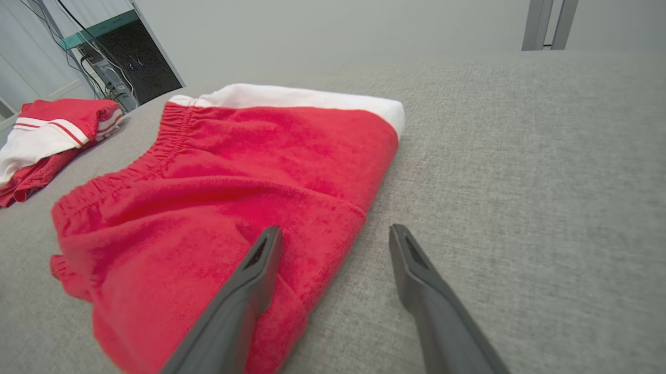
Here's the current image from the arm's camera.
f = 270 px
Is point (264, 259) more than 20 centimeters from where the picture was taken? no
Let me know the depth of point (399, 114). In centimeters, please. Reply in plain English. I'd say 14.6 centimeters.
how far away is point (200, 348) from the camera in this shot
In centimeters, please. Reply in plain English. I'd say 5.7 centimeters.
What is the distance between the camera and point (191, 198) (centimeters)? Reply in plain English. Estimated at 11.9 centimeters.
